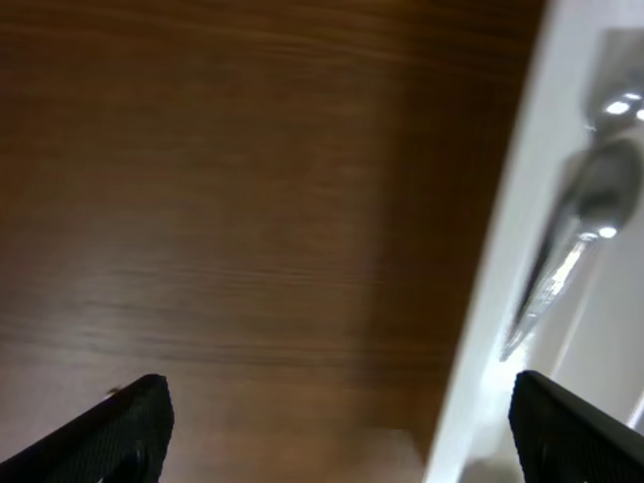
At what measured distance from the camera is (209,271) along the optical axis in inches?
8.68

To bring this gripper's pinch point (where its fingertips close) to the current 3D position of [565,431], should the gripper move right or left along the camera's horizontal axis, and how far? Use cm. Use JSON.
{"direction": "right", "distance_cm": 3.7}

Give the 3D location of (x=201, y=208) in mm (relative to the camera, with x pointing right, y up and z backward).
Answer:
(-56, 15, -206)

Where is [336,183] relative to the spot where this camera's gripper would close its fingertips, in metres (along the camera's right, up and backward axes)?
(0.003, 0.061, -0.104)

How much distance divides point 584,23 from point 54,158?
21.2 centimetres

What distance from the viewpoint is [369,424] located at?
0.27m

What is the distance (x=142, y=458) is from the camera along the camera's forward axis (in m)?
0.09

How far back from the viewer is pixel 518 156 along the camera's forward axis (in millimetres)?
144

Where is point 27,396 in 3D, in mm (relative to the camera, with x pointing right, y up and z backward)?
(-172, -91, -261)

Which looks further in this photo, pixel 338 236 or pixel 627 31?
pixel 338 236

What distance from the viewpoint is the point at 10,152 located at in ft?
0.65

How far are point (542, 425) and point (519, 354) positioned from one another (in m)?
0.18

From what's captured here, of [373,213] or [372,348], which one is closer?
[373,213]

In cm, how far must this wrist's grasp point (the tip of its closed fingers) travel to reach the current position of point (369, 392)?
17.2

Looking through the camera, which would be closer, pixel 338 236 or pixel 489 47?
pixel 489 47

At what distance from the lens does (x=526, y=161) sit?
0.14 meters

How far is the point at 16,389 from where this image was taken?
0.26m

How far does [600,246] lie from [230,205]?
0.18 m

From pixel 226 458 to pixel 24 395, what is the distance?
12.4 centimetres

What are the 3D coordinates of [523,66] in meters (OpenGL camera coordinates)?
(0.083, 0.072, -0.173)

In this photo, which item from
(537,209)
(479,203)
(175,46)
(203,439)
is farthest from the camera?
(203,439)

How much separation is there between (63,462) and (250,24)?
0.16m

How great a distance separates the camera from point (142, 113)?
0.19m

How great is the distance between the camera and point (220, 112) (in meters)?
0.19

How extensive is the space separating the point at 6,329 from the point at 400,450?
9.43 inches

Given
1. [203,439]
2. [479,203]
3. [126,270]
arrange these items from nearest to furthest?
1. [479,203]
2. [126,270]
3. [203,439]

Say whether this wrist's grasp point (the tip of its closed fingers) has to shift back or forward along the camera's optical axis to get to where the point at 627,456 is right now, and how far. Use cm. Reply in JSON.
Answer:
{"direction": "back", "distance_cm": 3.8}
